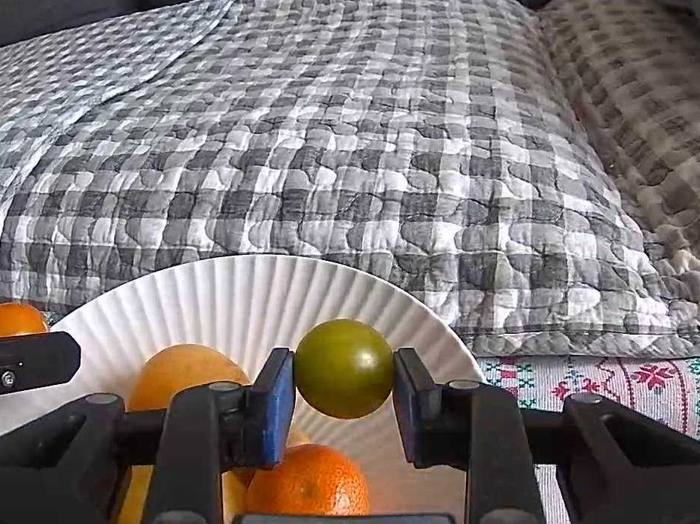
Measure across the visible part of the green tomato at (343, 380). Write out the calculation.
True size ≈ 2.6 cm
Endpoints: (343, 318), (343, 419)
Size in pixels = 419 - 318 = 101 px
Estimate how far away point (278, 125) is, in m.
0.32
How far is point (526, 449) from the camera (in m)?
0.07
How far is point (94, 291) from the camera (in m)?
0.28
